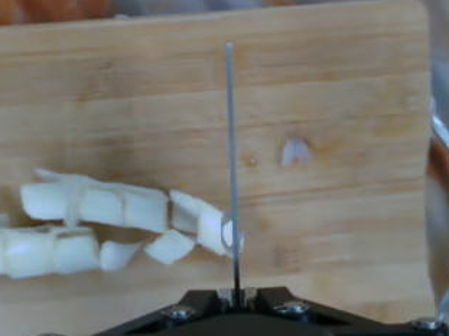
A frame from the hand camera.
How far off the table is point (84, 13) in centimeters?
0.0cm
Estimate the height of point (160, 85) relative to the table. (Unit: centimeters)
1.7cm
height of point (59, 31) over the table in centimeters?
1.6cm
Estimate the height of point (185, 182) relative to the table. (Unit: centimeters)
1.7cm
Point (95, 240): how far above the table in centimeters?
2.5cm
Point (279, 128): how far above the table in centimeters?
1.8cm
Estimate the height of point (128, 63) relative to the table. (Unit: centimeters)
1.7cm
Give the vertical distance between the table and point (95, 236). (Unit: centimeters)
2.1cm
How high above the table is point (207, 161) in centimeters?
1.7cm
